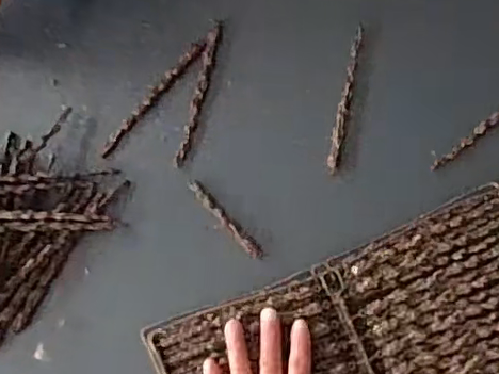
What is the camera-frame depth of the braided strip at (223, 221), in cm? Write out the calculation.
Edges: (190, 181), (262, 257)
Actual size across the view ≈ 10.1 cm
Apparent size = √((262 − 190)² + (257 − 181)²) = 105 px
Focal length ≈ 610 px
Depth = focal length × actual size / apparent size = 610 × 10.1 / 105 = 58.7 cm
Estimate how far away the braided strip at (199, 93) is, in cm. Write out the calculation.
Edges: (217, 20), (181, 166)
Actual size across the view ≈ 15.2 cm
Apparent size = √((217 − 181)² + (166 − 20)²) = 150 px
Depth = focal length × actual size / apparent size = 610 × 15.2 / 150 = 61.8 cm
